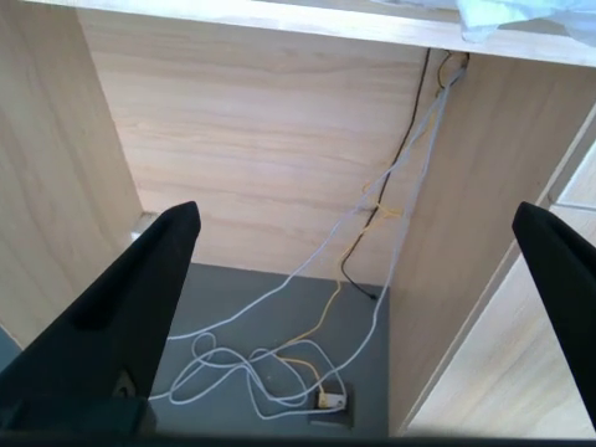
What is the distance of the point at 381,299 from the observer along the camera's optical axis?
1.230 meters

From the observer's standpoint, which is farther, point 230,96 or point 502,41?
point 230,96

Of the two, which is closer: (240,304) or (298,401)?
(298,401)

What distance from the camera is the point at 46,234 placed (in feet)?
2.779

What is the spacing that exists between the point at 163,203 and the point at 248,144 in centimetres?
34.2

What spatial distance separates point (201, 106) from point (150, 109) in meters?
0.121

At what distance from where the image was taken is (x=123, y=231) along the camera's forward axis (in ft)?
3.648

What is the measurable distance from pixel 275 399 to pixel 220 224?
49.6 cm

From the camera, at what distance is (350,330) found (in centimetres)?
117.9

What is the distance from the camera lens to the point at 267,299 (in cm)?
125.4

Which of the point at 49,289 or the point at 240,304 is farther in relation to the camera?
the point at 240,304

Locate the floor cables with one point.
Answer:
[268,371]

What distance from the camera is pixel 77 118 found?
34.99 inches

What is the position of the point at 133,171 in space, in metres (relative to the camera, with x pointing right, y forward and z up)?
(-0.417, 1.117, 0.129)

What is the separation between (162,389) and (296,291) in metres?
0.446

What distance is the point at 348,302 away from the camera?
1.234 m

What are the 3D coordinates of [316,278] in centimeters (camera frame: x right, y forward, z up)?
(6.3, 129.3, -17.7)

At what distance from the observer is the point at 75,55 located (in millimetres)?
860
